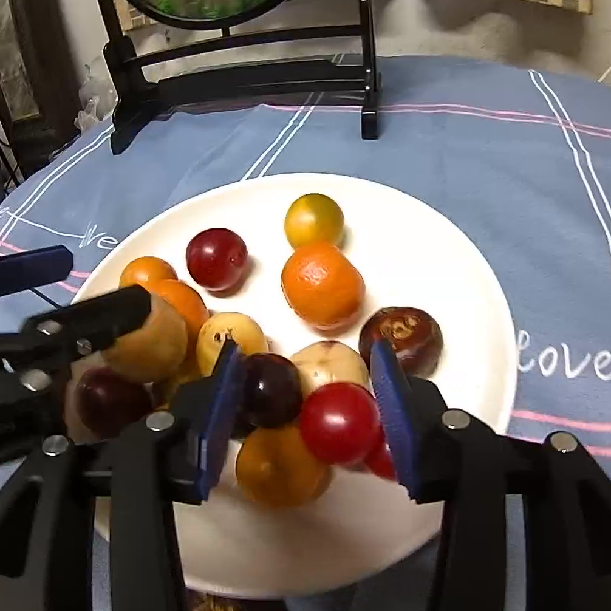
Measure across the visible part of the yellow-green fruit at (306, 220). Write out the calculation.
Actual size ≈ 3.7 cm
Endpoints: (283, 221), (344, 220)
Apparent size = √((344 − 283)² + (221 − 220)²) = 61 px
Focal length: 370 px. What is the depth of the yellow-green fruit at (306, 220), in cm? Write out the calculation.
Depth = focal length × actual size / apparent size = 370 × 3.7 / 61 = 22.4 cm
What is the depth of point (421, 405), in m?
0.09
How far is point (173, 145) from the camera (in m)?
0.41
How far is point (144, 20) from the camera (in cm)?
100.5
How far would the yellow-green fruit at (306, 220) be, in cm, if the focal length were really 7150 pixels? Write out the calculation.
Depth = focal length × actual size / apparent size = 7150 × 3.7 / 61 = 433.7 cm
